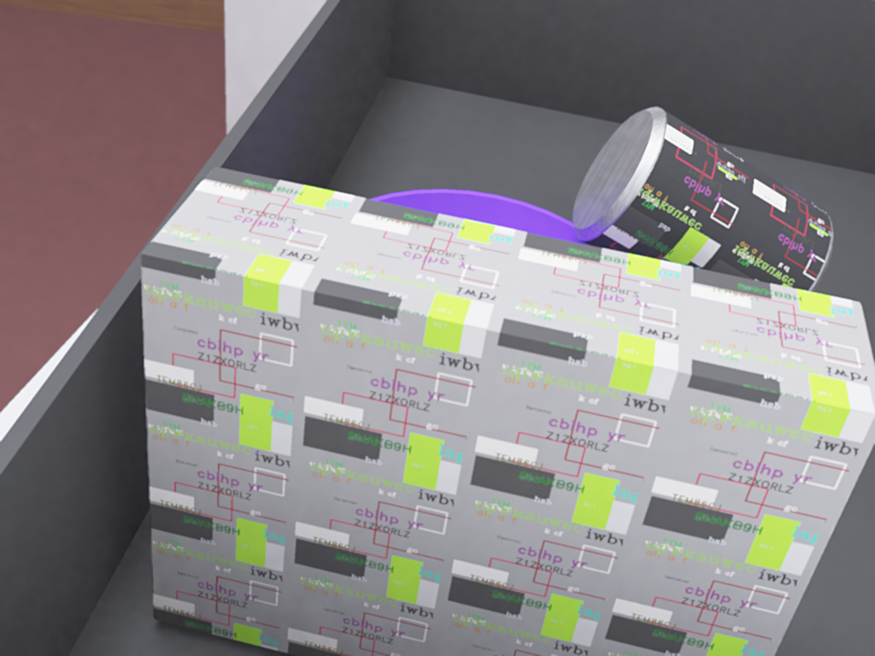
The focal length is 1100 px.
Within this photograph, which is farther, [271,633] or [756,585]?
[271,633]

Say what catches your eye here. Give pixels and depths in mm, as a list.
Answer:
- can [699, 207]: 512 mm

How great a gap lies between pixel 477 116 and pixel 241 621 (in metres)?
0.443

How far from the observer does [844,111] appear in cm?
73.3

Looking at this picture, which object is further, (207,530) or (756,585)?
(207,530)

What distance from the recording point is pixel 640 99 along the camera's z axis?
0.758 m

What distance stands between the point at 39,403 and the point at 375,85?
1.489 feet

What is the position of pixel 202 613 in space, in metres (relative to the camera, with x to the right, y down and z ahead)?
(-0.088, 0.107, 0.412)

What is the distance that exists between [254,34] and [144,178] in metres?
0.699

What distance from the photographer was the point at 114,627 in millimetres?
421

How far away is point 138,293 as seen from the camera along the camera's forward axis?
1.310 ft

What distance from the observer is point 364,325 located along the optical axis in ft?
1.062

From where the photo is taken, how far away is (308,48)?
0.558 metres

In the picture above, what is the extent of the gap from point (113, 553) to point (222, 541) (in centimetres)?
7.0

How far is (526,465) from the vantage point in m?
0.341

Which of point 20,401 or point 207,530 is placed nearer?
point 207,530

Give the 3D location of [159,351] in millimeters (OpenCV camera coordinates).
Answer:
(-87, 7, 345)

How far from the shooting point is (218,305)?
1.084ft
